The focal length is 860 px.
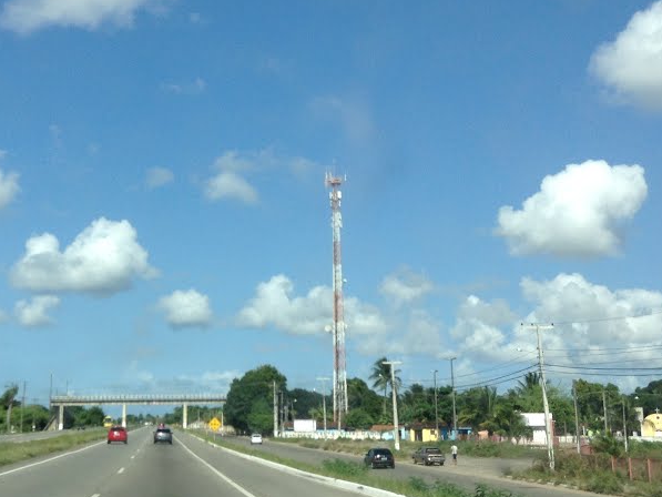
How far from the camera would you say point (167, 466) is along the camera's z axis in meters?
39.8

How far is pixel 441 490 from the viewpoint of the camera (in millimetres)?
22018

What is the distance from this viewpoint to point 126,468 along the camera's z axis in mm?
37076

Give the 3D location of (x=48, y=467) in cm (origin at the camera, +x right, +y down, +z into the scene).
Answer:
(-1273, 987, 3834)

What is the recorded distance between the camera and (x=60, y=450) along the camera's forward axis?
205 ft

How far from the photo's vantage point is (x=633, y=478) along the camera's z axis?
41.1 metres

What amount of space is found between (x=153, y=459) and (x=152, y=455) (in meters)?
6.59

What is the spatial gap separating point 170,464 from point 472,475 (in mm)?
17682

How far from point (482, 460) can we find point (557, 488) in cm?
2779

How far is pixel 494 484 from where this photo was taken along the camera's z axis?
145ft

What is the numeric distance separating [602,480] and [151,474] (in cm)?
2123

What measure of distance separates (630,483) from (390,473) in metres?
12.7

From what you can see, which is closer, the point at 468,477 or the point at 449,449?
the point at 468,477

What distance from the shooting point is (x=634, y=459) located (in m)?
43.1

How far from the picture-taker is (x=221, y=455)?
5773 cm

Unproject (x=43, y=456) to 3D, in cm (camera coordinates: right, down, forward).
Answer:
(-1778, 1289, 5270)

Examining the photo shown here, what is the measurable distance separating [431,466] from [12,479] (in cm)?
3569

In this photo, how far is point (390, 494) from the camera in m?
23.2

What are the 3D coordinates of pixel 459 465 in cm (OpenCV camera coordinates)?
(877, 1497, 6127)
